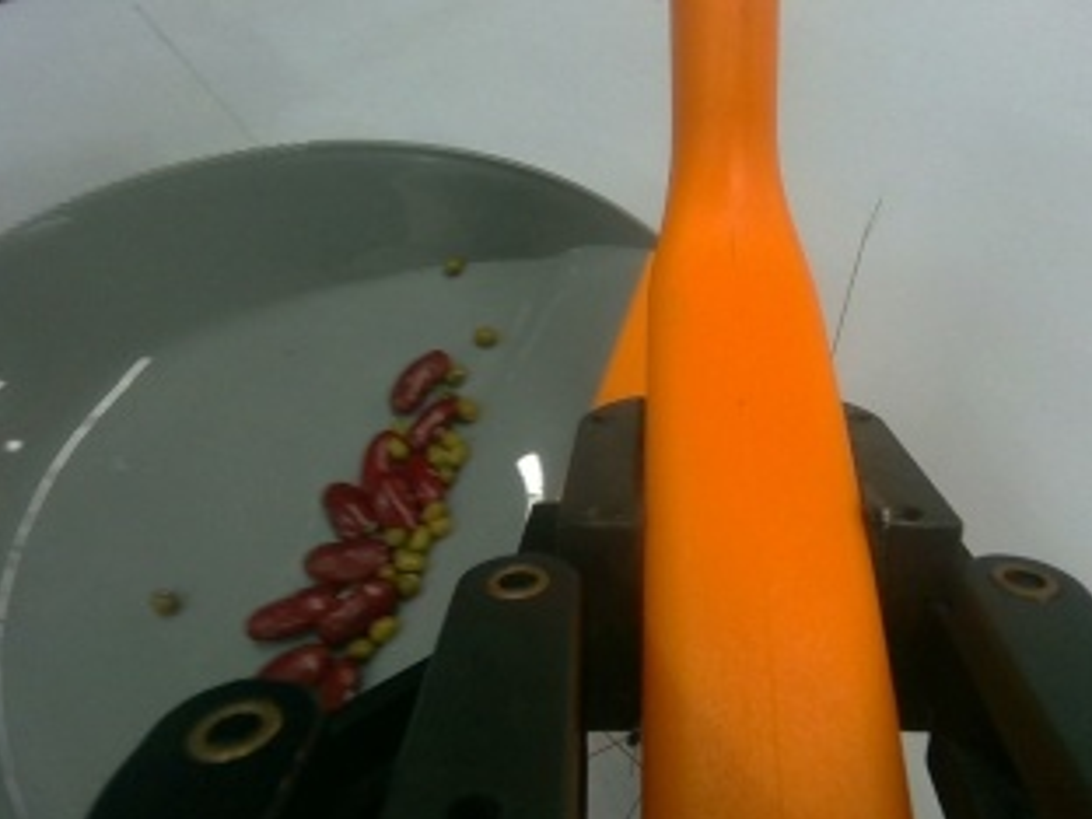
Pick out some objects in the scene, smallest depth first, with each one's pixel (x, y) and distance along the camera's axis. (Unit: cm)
1. red kidney bean: [309, 663]; 14.2 cm
2. red kidney bean: [355, 614]; 14.7 cm
3. red kidney bean: [295, 614]; 14.8 cm
4. red kidney bean: [344, 561]; 15.3 cm
5. red kidney bean: [348, 509]; 16.0 cm
6. red kidney bean: [397, 505]; 16.0 cm
7. red kidney bean: [418, 470]; 16.6 cm
8. red kidney bean: [383, 453]; 16.8 cm
9. red kidney bean: [446, 411]; 17.4 cm
10. red kidney bean: [425, 372]; 18.1 cm

